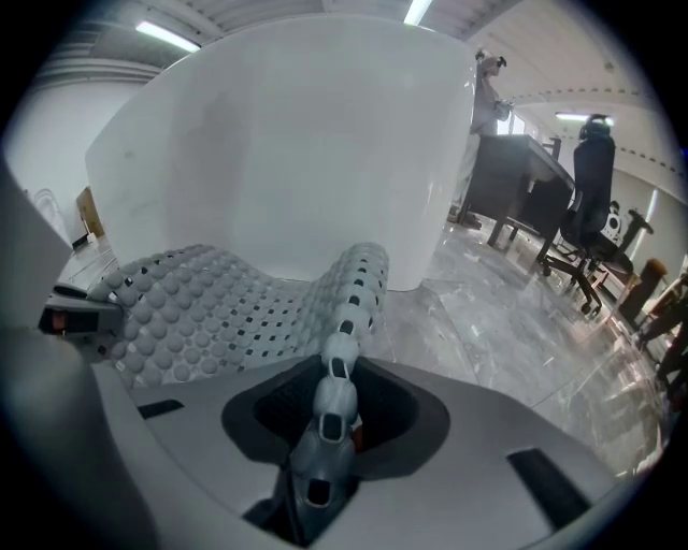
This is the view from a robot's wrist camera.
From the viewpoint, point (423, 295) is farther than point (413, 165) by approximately 14.2 cm.
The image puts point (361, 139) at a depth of 23.2 cm.
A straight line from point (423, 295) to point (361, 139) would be 37.4 cm long.
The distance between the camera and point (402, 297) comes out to 38.6 cm.
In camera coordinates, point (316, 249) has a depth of 34.9 cm.
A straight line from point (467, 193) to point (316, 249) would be 141.7 cm long.
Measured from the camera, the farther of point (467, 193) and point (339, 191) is point (467, 193).
